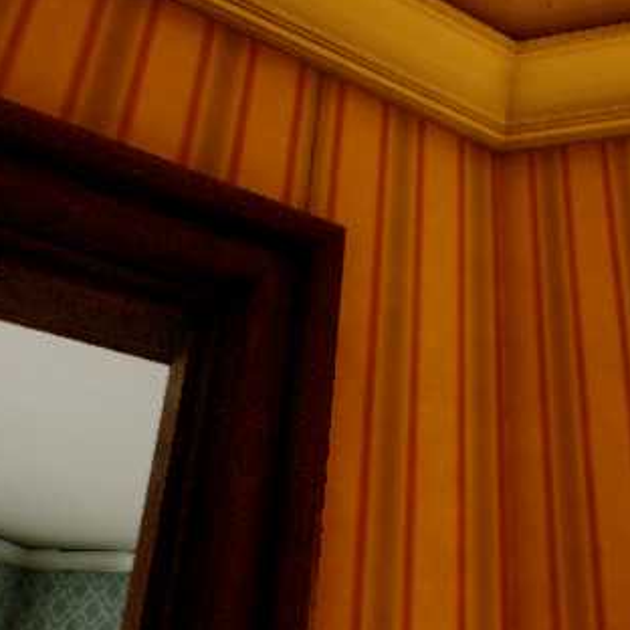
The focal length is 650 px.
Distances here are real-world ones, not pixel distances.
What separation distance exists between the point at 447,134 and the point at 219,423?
1.01 m

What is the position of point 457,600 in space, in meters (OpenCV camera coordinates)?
(0.25, 0.50, 1.05)

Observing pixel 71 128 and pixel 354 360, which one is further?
pixel 354 360

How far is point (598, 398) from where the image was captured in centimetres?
128

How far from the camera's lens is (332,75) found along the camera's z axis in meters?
1.55

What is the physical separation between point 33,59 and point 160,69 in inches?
9.0

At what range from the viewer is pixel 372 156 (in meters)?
1.49

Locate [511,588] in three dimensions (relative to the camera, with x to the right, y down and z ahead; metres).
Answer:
(0.36, 0.50, 1.11)

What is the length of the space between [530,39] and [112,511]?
5395 millimetres

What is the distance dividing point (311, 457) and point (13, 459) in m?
4.55

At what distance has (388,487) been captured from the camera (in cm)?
111

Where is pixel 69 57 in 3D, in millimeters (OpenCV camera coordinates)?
(-438, -438, 1265)

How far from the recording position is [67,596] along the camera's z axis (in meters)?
7.32

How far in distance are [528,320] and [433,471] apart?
439mm

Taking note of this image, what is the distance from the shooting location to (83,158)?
0.98 meters

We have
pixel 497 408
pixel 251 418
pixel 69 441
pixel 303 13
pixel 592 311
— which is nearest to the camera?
pixel 251 418

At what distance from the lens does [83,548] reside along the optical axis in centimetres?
743

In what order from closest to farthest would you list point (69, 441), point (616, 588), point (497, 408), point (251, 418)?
1. point (251, 418)
2. point (616, 588)
3. point (497, 408)
4. point (69, 441)

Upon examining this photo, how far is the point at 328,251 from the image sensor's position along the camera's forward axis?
1.09 m

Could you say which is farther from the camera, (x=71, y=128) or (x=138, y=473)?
(x=138, y=473)

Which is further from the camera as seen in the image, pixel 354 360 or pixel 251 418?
pixel 354 360

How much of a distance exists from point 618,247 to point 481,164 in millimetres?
380

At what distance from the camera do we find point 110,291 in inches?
40.2
